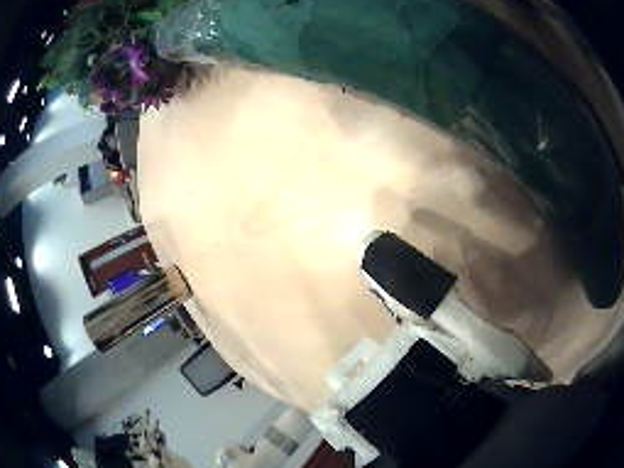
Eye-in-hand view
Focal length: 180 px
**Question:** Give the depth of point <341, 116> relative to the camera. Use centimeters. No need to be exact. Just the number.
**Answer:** 8

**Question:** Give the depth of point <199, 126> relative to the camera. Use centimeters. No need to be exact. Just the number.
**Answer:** 14

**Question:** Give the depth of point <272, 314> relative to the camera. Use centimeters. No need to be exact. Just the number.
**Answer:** 18

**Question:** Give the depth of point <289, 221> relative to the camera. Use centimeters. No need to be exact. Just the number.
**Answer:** 12

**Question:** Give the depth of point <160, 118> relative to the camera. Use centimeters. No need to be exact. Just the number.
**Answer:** 19

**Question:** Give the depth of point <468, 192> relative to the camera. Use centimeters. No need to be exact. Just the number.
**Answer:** 6

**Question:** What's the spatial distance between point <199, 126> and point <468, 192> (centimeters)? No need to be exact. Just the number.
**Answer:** 20

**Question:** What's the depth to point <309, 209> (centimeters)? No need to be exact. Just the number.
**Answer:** 11

